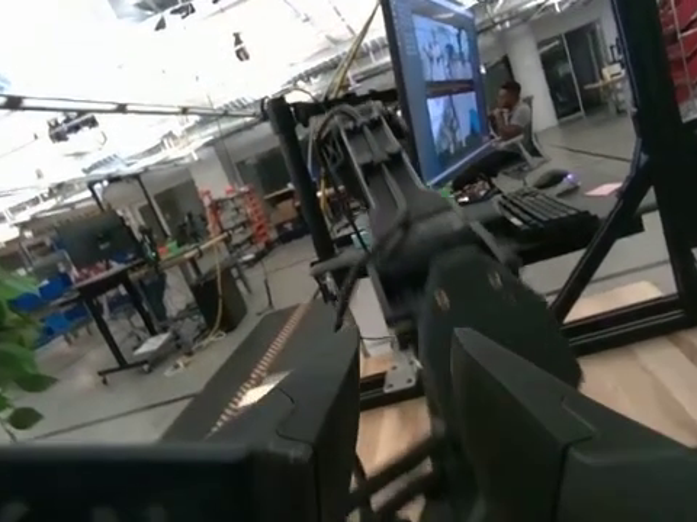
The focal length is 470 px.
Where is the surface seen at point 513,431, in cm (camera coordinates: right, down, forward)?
(2.5, 2.6, 7.1)

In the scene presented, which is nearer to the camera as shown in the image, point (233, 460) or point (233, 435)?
point (233, 460)

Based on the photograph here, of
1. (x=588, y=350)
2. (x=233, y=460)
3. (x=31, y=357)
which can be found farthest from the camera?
(x=588, y=350)

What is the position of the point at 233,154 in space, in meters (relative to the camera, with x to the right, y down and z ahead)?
(-1.304, -1.208, 5.389)

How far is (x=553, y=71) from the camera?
4.985 metres

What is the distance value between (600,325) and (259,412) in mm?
779

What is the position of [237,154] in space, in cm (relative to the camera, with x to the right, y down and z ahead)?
(-125.5, -120.9, 539.3)

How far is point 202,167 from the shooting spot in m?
5.330

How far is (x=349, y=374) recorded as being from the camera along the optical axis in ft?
0.263

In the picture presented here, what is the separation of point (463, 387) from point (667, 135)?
60.3 centimetres

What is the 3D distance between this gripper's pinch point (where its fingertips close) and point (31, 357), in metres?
0.353

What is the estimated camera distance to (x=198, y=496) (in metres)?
0.036

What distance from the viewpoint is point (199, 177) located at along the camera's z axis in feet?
17.454

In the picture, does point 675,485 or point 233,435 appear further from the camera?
point 233,435

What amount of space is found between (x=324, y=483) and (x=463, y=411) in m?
0.041

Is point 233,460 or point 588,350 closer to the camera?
point 233,460

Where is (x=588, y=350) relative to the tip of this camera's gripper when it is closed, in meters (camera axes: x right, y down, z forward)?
(0.353, 0.116, 0.592)

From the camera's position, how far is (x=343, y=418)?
0.074 metres

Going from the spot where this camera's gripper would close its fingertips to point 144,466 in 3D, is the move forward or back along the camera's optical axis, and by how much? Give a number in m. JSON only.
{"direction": "back", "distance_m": 0.074}

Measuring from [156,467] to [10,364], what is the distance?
1.249ft

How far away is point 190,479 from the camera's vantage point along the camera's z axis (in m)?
0.035

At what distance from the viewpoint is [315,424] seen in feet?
0.204

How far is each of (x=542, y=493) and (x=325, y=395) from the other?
0.108 feet

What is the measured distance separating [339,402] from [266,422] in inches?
0.48

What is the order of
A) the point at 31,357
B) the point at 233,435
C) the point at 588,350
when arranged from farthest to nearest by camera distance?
the point at 588,350, the point at 31,357, the point at 233,435

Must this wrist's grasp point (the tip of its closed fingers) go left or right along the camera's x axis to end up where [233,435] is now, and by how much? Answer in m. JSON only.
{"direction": "left", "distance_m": 0.029}

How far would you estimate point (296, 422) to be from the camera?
0.207 ft
